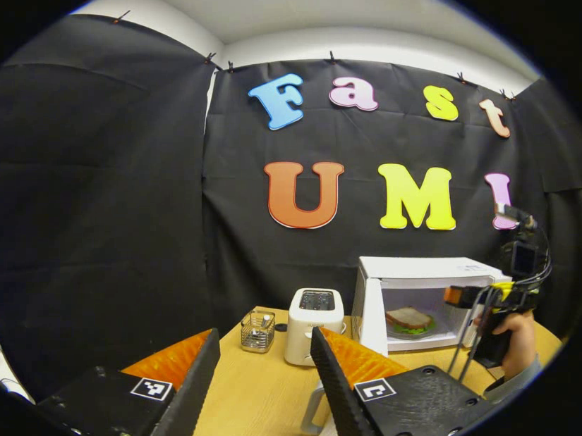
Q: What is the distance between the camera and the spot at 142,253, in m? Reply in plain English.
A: The spot at 142,253 appears at a camera distance of 0.616 meters.
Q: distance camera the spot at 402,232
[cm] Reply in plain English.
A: The distance between the lens and the spot at 402,232 is 77.1 centimeters.
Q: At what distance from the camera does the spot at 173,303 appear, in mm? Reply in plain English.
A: The camera is separated from the spot at 173,303 by 698 millimeters.
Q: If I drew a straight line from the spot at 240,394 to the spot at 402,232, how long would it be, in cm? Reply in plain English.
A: A string stretched from the spot at 240,394 to the spot at 402,232 would measure 76.5 centimeters.
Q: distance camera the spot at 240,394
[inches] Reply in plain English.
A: In camera coordinates, the spot at 240,394 has a depth of 11.5 inches.
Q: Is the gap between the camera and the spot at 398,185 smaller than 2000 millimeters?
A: Yep
